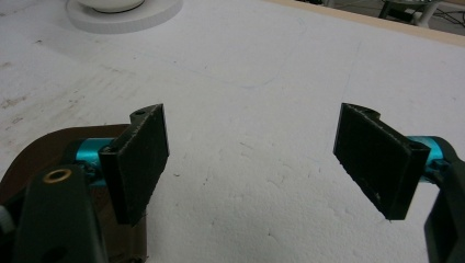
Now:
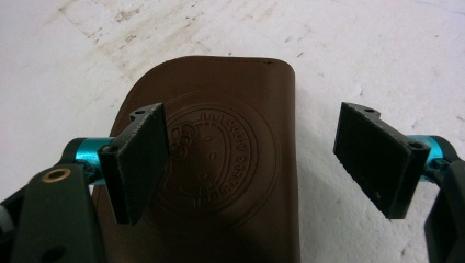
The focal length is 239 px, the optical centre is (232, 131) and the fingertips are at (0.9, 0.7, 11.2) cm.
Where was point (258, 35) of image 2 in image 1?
[126, 109]
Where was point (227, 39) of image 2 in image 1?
[103, 114]
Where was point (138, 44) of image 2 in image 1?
[25, 124]
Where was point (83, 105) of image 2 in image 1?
out of view
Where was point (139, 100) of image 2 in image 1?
[27, 162]
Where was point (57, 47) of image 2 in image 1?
out of view
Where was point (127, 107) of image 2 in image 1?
[13, 170]
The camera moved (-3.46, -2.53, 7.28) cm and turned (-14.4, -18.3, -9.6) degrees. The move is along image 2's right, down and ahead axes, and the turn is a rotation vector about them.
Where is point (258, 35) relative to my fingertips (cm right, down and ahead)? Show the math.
In image 1: (126, 109)
Lens distortion: small
With the camera's turn undone = (126, 109) rotated by (14.4, 18.3, 9.6) degrees = (215, 39)
Shift in x = 215 - 258 = -43 px
Pixels from centre = 215 - 232 = -17 px
Depth = (focal length * move right - pixels from centre * move ahead) / shift = (239 * (-3.46) - (-17) * 7.28) / (-43) = (-826.94 - (-123.76)) / (-43) = -703.18 / (-43) = 16.4 cm
Right of the camera = (x - centre x) * depth / focal length = (258 - 232) * 16.4 / 239 = 1.8 cm
Down from the camera = (y - centre y) * depth / focal length = (35 - 131) * 16.4 / 239 = -6.6 cm
From the fingertips = (right, down, depth) - fingertips = (1.8, -6.6, 16.4) - (0.9, 0.7, 11.2) = (0.9, -7.3, 5.2) cm
Would closing now pinch that exact spot? no
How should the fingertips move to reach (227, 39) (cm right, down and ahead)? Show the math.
In image 1: (103, 114)
Lens distortion: small
With the camera's turn undone = (103, 114) rotated by (14.4, 18.3, 9.6) degrees = (194, 42)
Shift in x = 194 - 227 = -33 px
Pixels from centre = 194 - 232 = -38 px
Depth = (focal length * move right - pixels from centre * move ahead) / shift = (239 * (-3.46) - (-38) * 7.28) / (-33) = (-826.94 - (-276.64)) / (-33) = -550.3 / (-33) = 16.7 cm
Right of the camera = (x - centre x) * depth / focal length = (227 - 232) * 16.7 / 239 = -0.3 cm
Down from the camera = (y - centre y) * depth / focal length = (39 - 131) * 16.7 / 239 = -6.4 cm
From the fingertips = (right, down, depth) - fingertips = (-0.3, -6.4, 16.7) - (0.9, 0.7, 11.2) = (-1.2, -7.1, 5.5) cm
Would closing now pinch that exact spot? no
